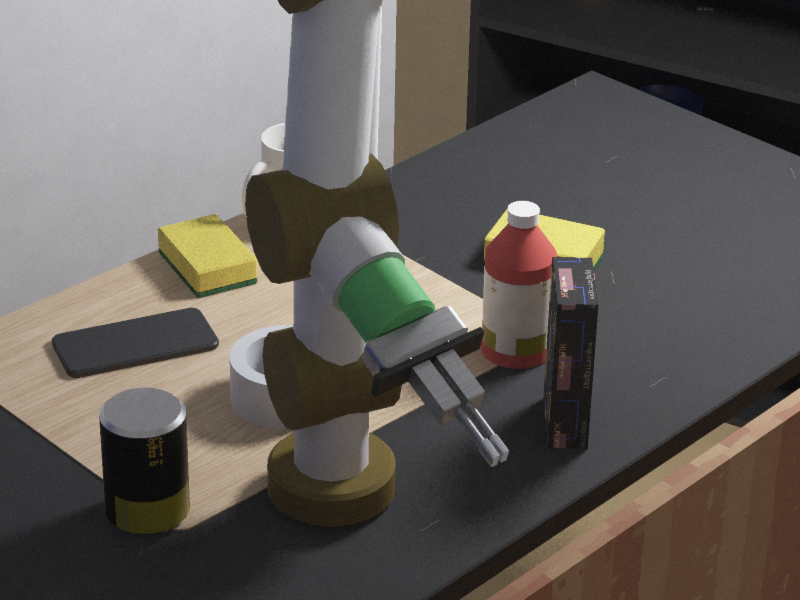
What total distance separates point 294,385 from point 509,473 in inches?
9.95

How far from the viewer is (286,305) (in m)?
2.292

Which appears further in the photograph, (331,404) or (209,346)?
(209,346)

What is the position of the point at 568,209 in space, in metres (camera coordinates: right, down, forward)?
(0.184, -0.099, 2.473)

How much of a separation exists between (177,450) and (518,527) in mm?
307

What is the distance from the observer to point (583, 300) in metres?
2.016

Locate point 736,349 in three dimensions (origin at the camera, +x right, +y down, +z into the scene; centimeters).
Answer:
(33.2, 4.9, 224.1)

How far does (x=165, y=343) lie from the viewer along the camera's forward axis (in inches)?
87.15

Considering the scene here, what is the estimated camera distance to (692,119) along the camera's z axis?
8.727ft

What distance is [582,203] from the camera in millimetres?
2485

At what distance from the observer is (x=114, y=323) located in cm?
224.3

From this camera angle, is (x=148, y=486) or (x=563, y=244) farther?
(x=563, y=244)

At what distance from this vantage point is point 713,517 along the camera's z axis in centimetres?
189.9

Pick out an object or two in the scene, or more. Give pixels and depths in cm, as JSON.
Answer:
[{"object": "sponge", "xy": [207, 255], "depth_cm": 231.3}, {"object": "bottle", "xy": [517, 291], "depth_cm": 215.5}]

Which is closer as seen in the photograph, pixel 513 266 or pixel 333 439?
pixel 333 439

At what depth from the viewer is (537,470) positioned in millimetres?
2064

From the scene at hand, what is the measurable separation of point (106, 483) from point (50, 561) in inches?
3.21

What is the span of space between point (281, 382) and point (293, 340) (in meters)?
0.045
